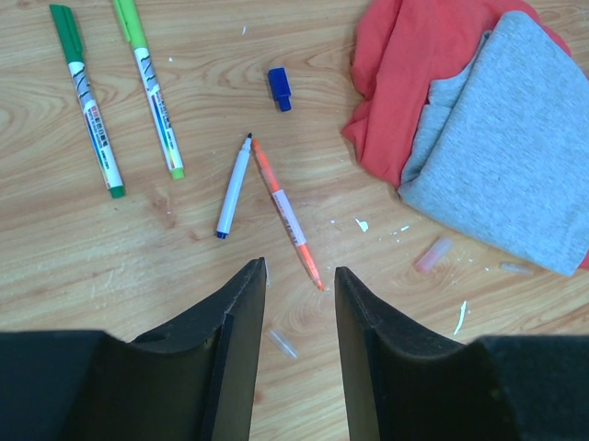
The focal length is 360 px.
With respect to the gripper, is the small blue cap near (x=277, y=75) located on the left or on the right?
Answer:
Looks like left.
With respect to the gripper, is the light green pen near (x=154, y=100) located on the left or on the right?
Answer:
Looks like left.
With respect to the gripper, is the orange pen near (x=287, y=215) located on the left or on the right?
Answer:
Looks like left.
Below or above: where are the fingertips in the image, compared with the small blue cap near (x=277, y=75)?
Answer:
In the image, the fingertips are below the small blue cap near (x=277, y=75).
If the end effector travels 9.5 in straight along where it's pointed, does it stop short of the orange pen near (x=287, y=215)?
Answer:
No.
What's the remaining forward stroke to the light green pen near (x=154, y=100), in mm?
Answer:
158 mm ahead.
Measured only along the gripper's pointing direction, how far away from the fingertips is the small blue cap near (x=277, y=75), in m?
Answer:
Around 0.194 m to go.
